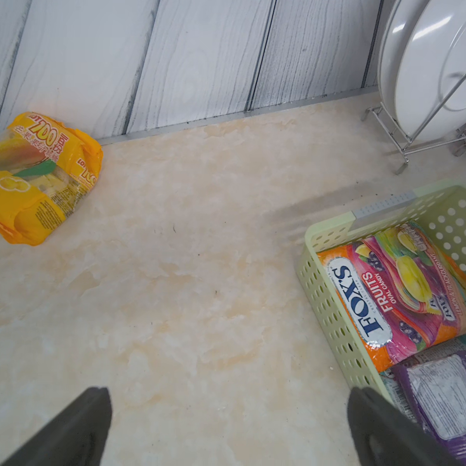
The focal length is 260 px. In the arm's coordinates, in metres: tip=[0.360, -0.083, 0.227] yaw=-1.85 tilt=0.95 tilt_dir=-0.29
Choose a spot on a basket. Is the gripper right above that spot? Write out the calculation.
Basket: pixel (459, 224)
Going straight down, the gripper lands at: (220, 393)
Offset right in the image: about 0.286 m
Offset up in the image: about 0.164 m
Image right, in the arm's axes = (cos(yaw), sin(yaw)) = (cos(-1.85), sin(-1.85)) = (-0.276, -0.961)
Image up, in the arm's axes = (-sin(yaw), cos(yaw)) = (0.961, -0.276)
Move = offset right * image right + offset up * image up = 0.286 * (-0.276, -0.961) + 0.164 * (0.961, -0.276) = (0.079, -0.320) m
Goal = tip + move = (0.360, -0.083) + (0.079, -0.320) = (0.439, -0.403) m
Distance to move = sqrt(0.079^2 + (-0.320)^2) = 0.330 m
Lined up (within 0.02 m)? 0.330 >= 0.02, so no
